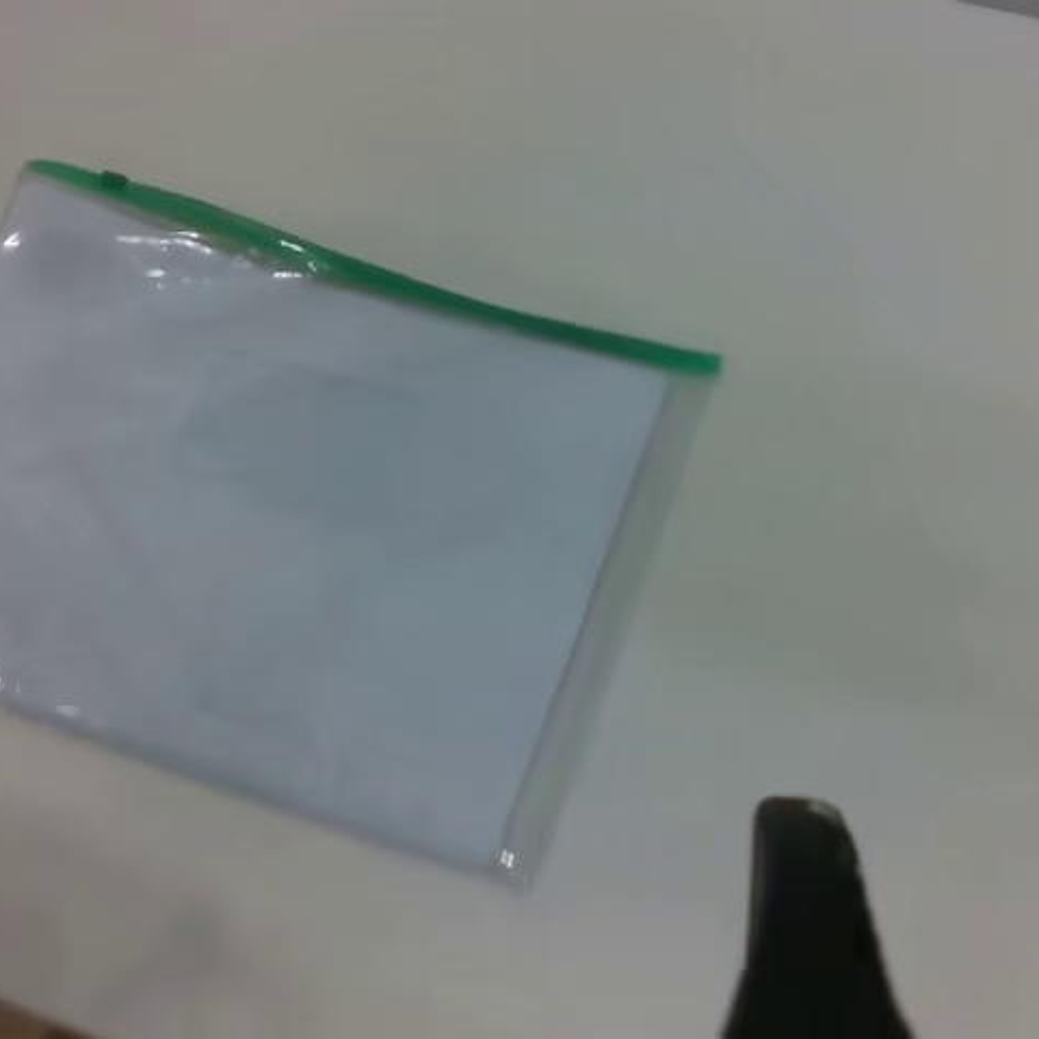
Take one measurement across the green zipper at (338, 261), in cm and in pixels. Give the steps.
True size ≈ 33.6 cm
Edge pixels: (27, 167), (710, 374)
Size in pixels = √((710 - 27)² + (374 - 167)²) = 714 px
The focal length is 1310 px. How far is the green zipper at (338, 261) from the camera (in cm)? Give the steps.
Distance from the camera = focal length · true size / size in pixels = 1310 · 33.6 / 714 = 61.6 cm
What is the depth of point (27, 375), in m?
0.570
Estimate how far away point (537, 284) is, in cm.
58.4
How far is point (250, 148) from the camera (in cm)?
62.6
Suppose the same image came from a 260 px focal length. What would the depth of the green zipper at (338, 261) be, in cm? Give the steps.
Distance from the camera = focal length · true size / size in pixels = 260 · 33.6 / 714 = 12.2 cm
